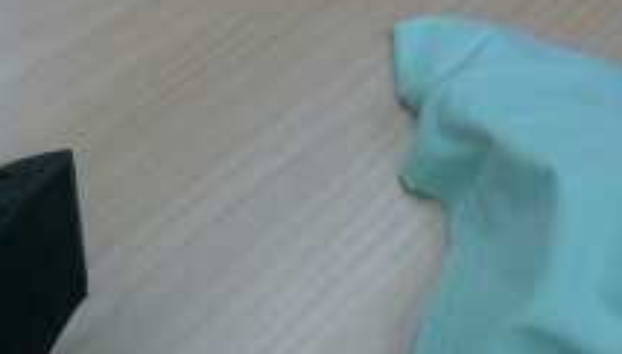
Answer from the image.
the surface at (284, 13)-the surface at (106, 203) closer to camera: The surface at (106, 203).
distance camera to the surface at (45, 33): 30.2 cm.
Euclidean the surface at (45, 33)–the surface at (293, 21): 12.0 cm.
d(the surface at (284, 13), the surface at (188, 77)): 6.0 cm.
the surface at (451, 294) camera depth: 22.4 cm.
the surface at (451, 294) to the surface at (1, 130) straight line: 20.0 cm.
camera-to-surface at (188, 77) distance: 29.0 cm.
